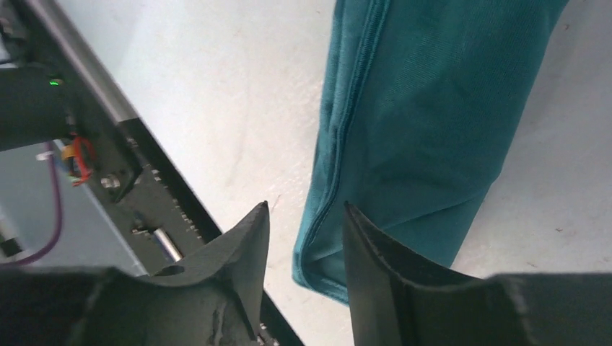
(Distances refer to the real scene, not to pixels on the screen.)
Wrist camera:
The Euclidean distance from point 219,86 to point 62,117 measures seventeen centimetres.
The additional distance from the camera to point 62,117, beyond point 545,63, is fifteen centimetres.
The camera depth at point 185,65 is twenty centimetres.
